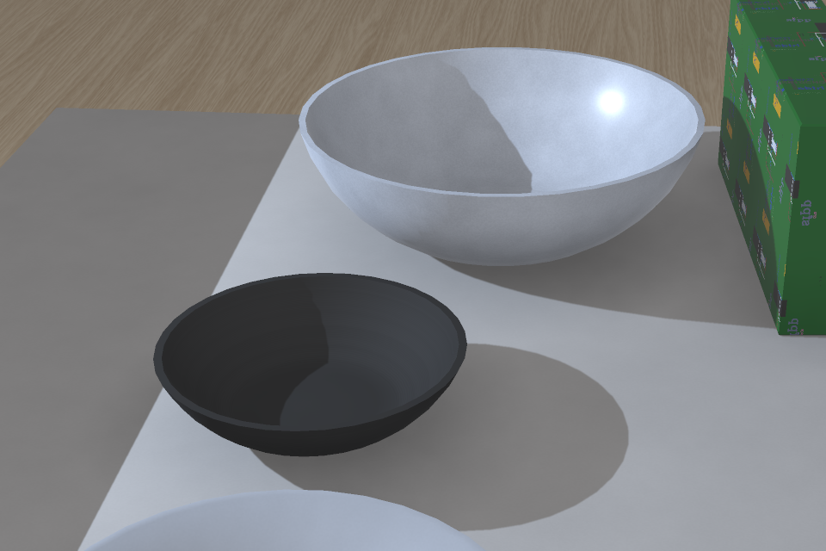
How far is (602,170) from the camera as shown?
720 mm

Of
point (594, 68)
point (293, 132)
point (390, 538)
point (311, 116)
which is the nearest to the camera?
point (390, 538)

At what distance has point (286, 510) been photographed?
0.476 meters

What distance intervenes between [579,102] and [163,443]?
0.299 meters

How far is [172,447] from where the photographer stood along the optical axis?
0.542 meters

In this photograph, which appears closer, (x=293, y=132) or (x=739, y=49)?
(x=739, y=49)

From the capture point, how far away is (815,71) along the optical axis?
2.007ft

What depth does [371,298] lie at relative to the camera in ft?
1.937

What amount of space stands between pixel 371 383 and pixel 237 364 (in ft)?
0.171

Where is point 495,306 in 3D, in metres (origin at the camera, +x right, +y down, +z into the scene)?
(0.034, 0.013, 0.630)

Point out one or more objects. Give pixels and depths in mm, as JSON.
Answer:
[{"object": "bowl", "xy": [502, 149], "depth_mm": 746}]

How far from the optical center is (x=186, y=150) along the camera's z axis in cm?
78.9

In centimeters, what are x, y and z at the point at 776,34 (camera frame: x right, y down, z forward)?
(15.8, -10.5, 65.5)

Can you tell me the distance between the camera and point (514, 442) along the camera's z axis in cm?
54.1

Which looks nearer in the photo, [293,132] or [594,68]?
[594,68]

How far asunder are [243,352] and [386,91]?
20.3 cm

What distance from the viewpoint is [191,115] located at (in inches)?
32.78

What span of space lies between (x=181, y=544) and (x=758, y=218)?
0.304 m
